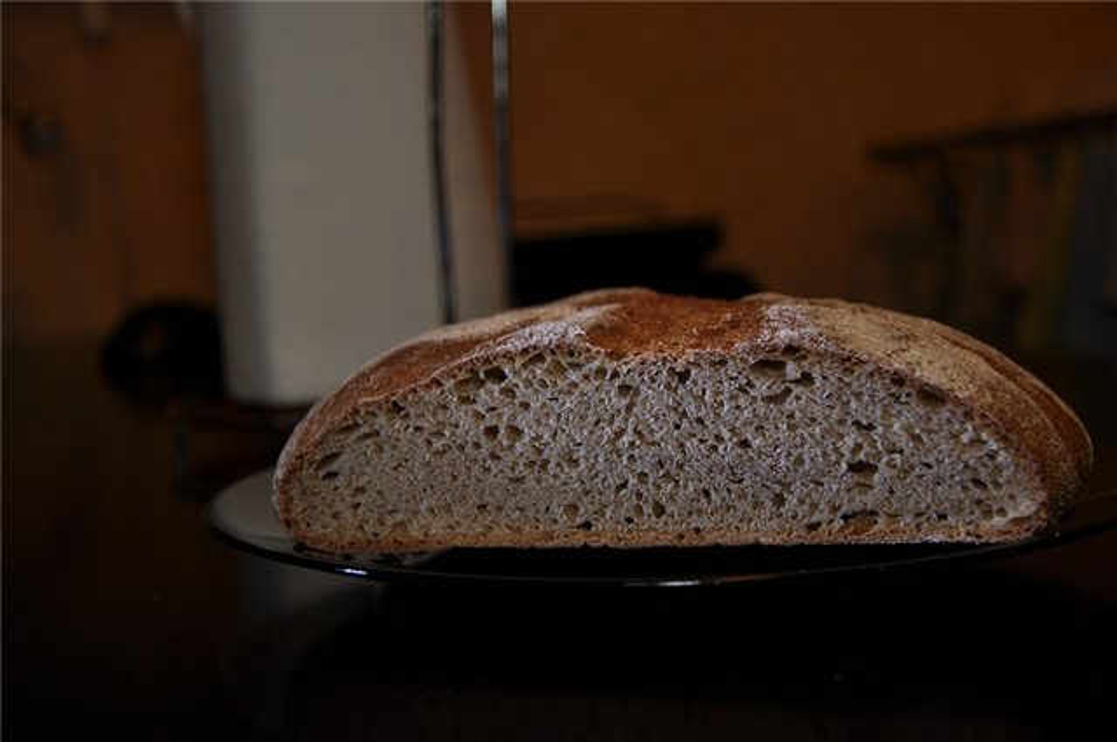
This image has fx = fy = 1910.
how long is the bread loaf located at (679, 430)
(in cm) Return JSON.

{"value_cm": 21.5}

